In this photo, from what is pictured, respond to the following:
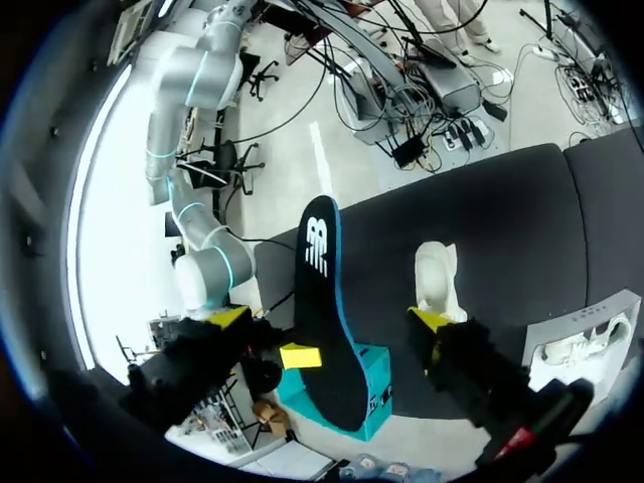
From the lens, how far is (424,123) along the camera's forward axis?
3.205 ft

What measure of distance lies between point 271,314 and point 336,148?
129.5 centimetres

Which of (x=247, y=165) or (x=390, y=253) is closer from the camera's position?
(x=390, y=253)

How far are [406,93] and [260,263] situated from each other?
117.6cm

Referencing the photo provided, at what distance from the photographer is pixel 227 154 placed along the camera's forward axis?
6.769 ft

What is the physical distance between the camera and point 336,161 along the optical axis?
1577 mm

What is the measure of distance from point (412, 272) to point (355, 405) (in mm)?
392

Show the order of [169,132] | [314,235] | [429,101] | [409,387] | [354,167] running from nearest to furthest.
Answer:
[314,235] < [169,132] < [409,387] < [429,101] < [354,167]

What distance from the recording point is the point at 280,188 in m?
2.07

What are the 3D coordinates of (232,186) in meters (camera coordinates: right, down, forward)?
(-1.335, -0.725, 2.782)

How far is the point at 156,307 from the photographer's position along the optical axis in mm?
2065

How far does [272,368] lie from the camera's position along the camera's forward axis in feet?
0.78

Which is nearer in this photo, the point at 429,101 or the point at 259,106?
the point at 429,101

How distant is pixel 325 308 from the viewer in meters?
0.18

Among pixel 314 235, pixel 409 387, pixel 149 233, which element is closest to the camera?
pixel 314 235

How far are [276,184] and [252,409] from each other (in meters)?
3.28

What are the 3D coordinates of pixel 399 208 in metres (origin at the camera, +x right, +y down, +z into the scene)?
(0.187, -0.072, 0.512)

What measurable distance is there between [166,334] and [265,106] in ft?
10.36

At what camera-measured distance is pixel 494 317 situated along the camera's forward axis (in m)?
0.34

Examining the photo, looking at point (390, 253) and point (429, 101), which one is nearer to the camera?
point (390, 253)

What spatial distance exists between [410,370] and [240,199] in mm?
2712

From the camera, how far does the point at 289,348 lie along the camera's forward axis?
0.634ft

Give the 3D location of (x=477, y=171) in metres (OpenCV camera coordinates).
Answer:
(0.343, -0.149, 0.374)
